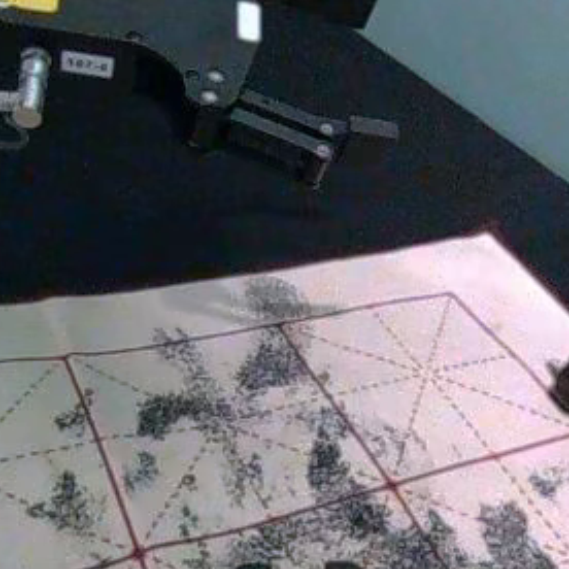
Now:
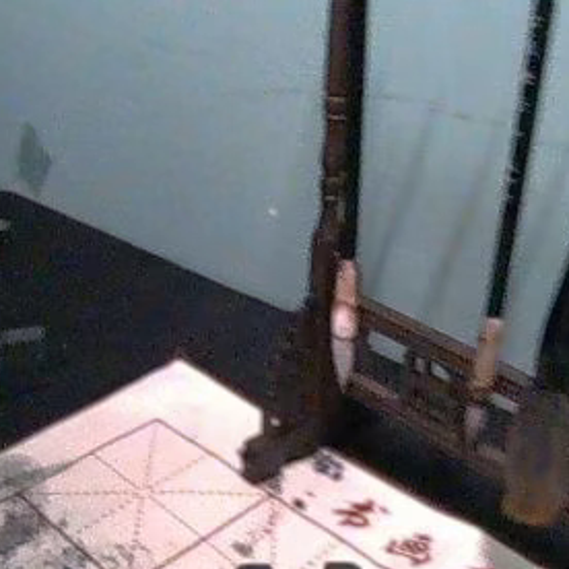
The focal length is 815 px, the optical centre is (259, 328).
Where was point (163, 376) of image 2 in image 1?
[467, 246]
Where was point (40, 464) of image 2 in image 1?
[306, 300]
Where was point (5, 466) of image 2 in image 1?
[267, 289]
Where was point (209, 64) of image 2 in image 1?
out of view
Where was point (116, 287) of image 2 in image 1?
[419, 131]
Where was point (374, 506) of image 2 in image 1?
out of view
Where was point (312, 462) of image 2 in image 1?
out of view
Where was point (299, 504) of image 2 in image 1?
out of view
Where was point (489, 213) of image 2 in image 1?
out of view
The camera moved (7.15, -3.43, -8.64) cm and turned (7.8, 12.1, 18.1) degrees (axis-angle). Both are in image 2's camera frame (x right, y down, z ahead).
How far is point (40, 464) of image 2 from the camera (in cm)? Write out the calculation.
Match in image 1: (306, 300)
Lens distortion: small
With the camera's turn undone = (306, 300) rotated by (-7.8, -12.1, -18.1) degrees = (142, 424)
Disparity in x = 142 - 40 = 102 px
Pixels from centre = 142 - 259 = -117 px
Depth = (focal length * move right - pixels from centre * move ahead) / disparity = (815 * 7.15 - (-117) * (-8.64)) / 102 = (5827.25 - 1010.88) / 102 = 4816.37 / 102 = 47.2 cm
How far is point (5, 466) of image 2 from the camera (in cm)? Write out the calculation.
Match in image 1: (267, 289)
Lens distortion: small
With the camera's turn undone = (267, 289) rotated by (-7.8, -12.1, -18.1) degrees = (100, 426)
Disparity in x = 100 - 5 = 95 px
Pixels from centre = 100 - 259 = -159 px
Depth = (focal length * move right - pixels from centre * move ahead) / disparity = (815 * 7.15 - (-159) * (-8.64)) / 95 = (5827.25 - 1373.76) / 95 = 4453.49 / 95 = 46.9 cm
